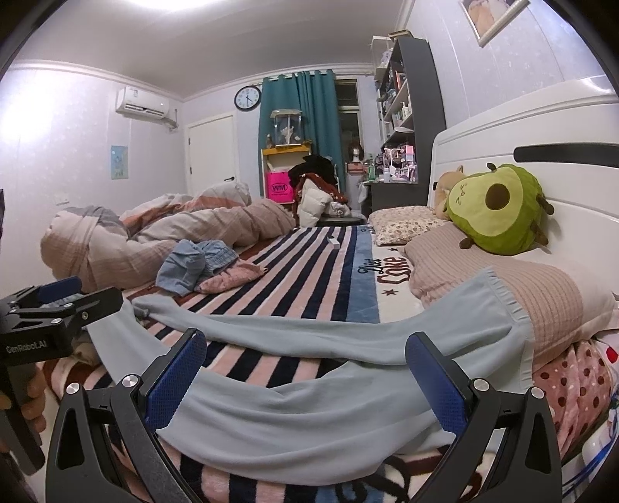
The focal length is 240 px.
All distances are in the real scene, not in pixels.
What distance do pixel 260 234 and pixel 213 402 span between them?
0.938m

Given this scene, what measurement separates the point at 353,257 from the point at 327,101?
8.849 ft

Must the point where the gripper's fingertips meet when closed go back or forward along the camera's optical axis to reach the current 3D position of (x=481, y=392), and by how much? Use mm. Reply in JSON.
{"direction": "back", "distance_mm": 73}

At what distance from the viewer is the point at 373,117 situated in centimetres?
262.7

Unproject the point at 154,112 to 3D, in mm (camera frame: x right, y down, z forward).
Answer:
(-1989, -2014, 2230)

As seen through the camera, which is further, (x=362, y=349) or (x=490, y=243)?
(x=490, y=243)

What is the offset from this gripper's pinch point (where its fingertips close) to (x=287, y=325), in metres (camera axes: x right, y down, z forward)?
(-0.031, 0.077, 0.304)

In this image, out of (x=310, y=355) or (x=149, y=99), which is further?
(x=149, y=99)

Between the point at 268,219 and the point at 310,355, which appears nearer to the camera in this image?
the point at 310,355

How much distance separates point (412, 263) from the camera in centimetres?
69.1

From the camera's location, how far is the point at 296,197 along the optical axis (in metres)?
2.279

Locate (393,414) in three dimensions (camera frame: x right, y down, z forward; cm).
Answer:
(10.0, 16.8, 21.4)

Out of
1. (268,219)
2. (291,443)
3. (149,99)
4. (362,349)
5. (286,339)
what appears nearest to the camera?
(291,443)

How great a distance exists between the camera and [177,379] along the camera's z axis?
0.263 feet

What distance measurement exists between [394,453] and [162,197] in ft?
3.844

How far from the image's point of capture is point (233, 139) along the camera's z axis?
9.878 ft

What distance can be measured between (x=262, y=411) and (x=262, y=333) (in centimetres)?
17.5

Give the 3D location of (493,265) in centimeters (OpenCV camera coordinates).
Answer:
(43.0, 0.3, 41.6)

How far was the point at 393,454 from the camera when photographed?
176mm

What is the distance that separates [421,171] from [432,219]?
64.7 cm

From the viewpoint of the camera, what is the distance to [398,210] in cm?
134.9

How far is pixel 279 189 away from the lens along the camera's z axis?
2.856 meters

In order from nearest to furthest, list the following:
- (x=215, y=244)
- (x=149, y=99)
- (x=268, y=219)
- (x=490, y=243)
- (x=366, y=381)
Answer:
(x=366, y=381), (x=490, y=243), (x=215, y=244), (x=268, y=219), (x=149, y=99)

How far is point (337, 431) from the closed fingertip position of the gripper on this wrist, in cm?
17.1

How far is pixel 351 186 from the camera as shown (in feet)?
9.813

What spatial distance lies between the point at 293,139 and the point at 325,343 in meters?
2.893

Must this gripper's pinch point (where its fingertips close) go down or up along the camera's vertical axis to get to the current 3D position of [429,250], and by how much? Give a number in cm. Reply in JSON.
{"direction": "up", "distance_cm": 7.3}
